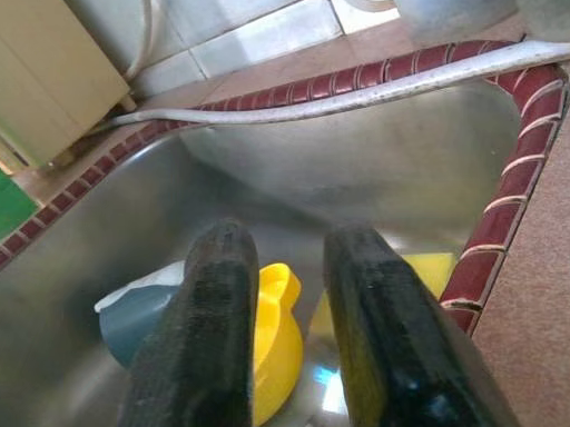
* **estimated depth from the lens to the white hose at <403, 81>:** 22.8 cm
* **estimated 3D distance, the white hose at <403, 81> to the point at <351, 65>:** 6.7 cm
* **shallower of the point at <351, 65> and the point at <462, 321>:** the point at <462, 321>
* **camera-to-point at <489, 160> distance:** 22.0 cm
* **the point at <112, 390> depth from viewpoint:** 39.3 cm
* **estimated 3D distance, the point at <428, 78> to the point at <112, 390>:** 36.1 cm
